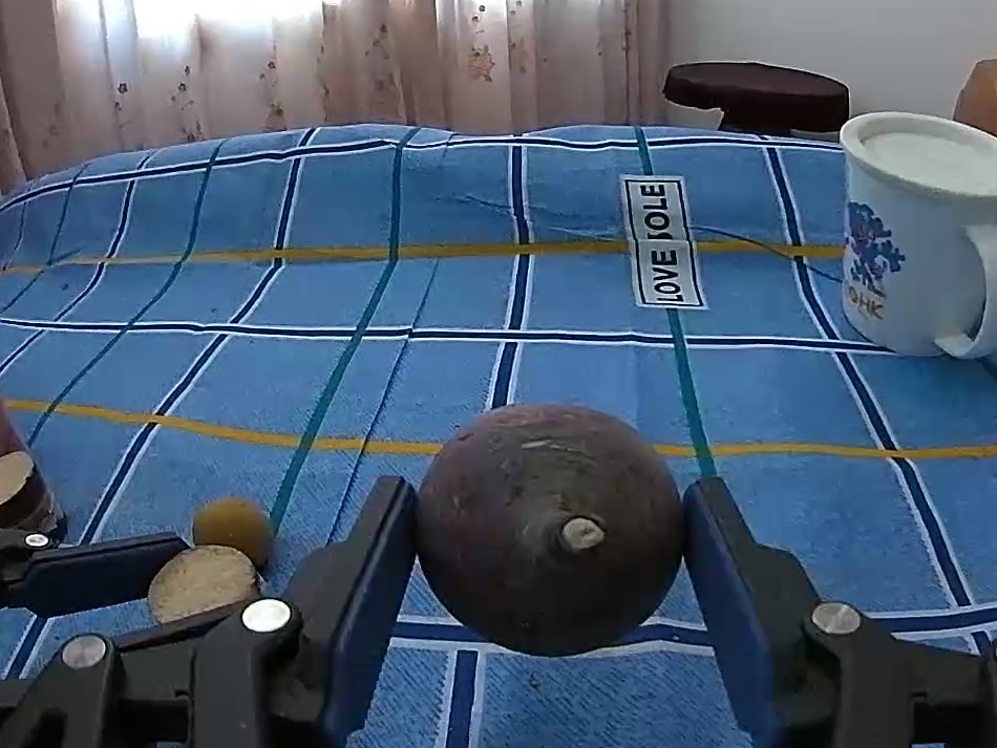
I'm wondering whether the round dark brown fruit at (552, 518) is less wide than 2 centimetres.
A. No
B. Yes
A. No
